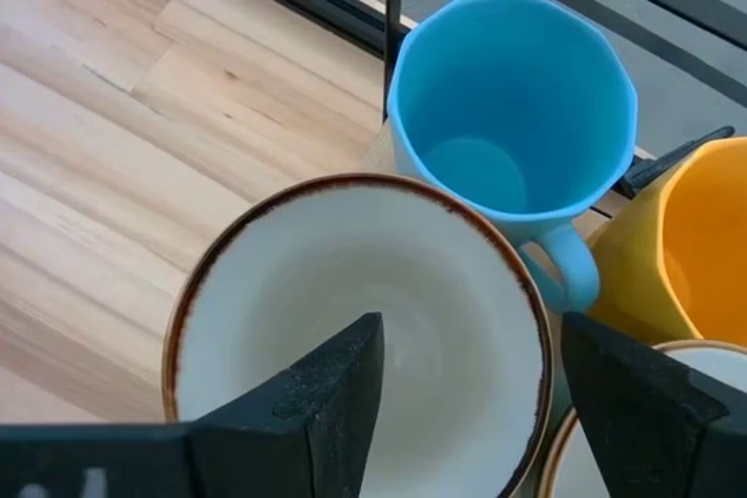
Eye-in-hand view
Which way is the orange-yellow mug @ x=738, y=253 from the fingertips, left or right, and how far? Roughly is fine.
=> Estimate: 12 centimetres right.
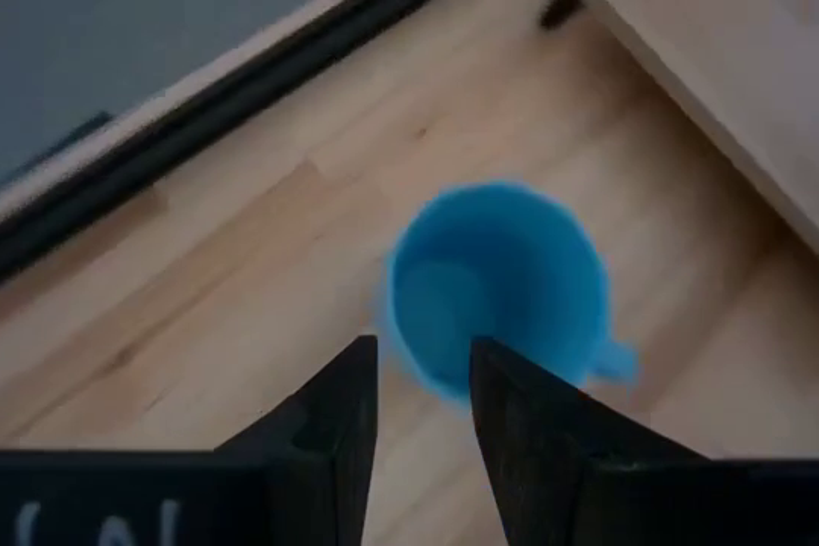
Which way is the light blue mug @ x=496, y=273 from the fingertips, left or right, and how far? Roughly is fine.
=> Estimate: 5 centimetres right.
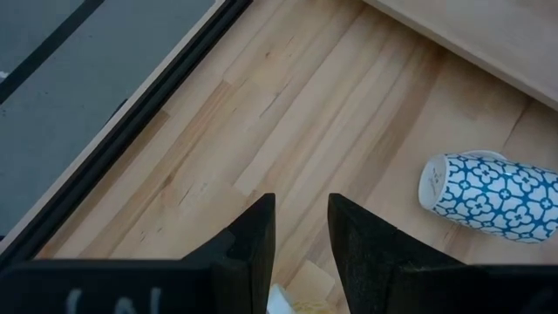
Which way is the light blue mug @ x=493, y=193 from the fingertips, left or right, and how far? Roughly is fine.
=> Estimate: 19 centimetres right.
